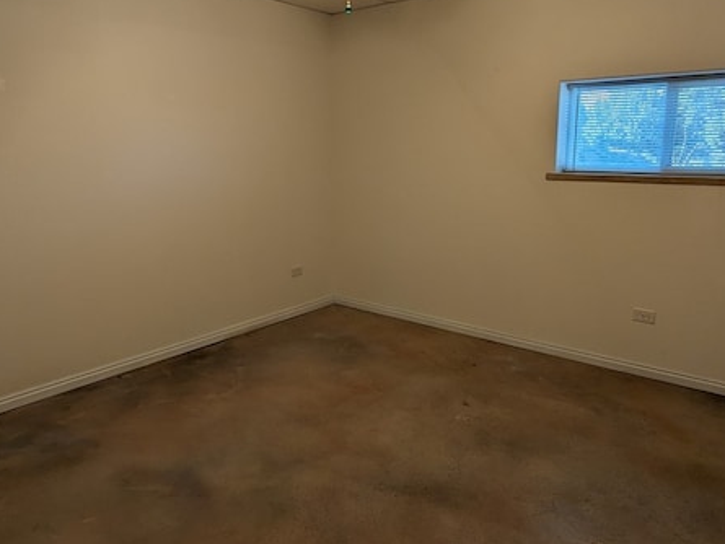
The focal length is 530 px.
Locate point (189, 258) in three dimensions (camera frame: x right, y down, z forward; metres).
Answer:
(-1.25, -0.11, 3.87)

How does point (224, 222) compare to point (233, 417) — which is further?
point (224, 222)

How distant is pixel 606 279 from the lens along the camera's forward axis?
11.6 feet

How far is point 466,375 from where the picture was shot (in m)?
3.53

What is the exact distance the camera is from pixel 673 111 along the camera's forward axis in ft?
10.5

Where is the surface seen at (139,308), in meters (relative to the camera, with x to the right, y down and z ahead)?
(-1.51, 0.24, 3.62)

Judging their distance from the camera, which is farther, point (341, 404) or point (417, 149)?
point (417, 149)

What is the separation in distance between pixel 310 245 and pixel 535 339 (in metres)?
2.06

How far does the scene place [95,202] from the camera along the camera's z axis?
3275mm

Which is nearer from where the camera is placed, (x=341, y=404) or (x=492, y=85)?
(x=341, y=404)

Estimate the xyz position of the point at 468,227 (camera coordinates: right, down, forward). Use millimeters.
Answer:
(814, -352, 4112)

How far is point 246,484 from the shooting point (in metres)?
2.43

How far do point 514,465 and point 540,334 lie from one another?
151cm

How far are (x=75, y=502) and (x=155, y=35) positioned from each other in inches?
107

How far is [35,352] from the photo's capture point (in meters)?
3.14

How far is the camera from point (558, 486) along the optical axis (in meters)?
2.43

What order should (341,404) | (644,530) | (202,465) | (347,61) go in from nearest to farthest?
(644,530) → (202,465) → (341,404) → (347,61)

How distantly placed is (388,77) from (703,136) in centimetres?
229

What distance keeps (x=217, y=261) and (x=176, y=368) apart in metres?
0.86

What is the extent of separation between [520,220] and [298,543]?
2.63 m

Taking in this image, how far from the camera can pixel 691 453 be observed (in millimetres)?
2672

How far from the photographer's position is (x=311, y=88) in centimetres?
452

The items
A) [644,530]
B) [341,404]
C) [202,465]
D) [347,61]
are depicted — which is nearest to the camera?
[644,530]
